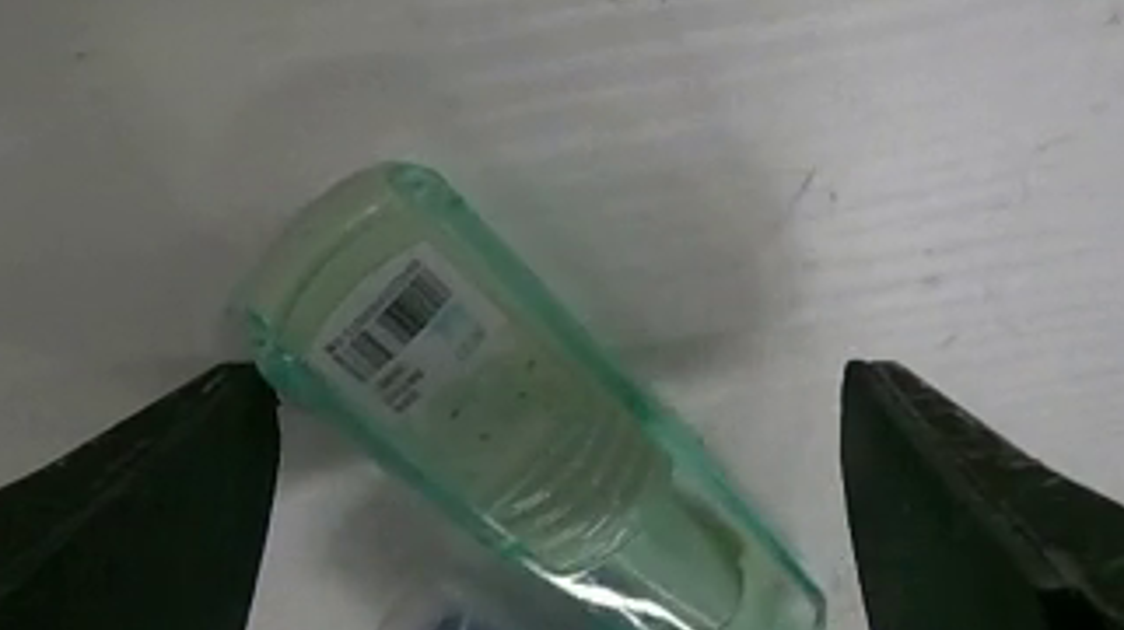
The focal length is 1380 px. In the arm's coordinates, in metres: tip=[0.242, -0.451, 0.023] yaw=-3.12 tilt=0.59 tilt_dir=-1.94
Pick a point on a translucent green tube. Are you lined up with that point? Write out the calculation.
Translucent green tube: pixel (393, 316)
Going straight down, the gripper lands at: (547, 389)
Offset right in the image ~ -0.017 m
Offset up in the image ~ 0.012 m
Image right, in the arm's axes = (cos(yaw), sin(yaw)) = (cos(-3.12), sin(-3.12)) = (-1.000, -0.022)
Image up, in the arm's axes = (-sin(yaw), cos(yaw)) = (0.022, -1.000)
Move = offset right * image right + offset up * image up = -0.017 * (-1.000, -0.022) + 0.012 * (0.022, -1.000) = (0.017, -0.012) m
New position = tip + move = (0.242, -0.451) + (0.017, -0.012) = (0.259, -0.463) m
Length of the move = sqrt(0.017**2 + (-0.012)**2) = 0.021 m
Lined up (within 0.02 m)? 0.021 >= 0.02, so no
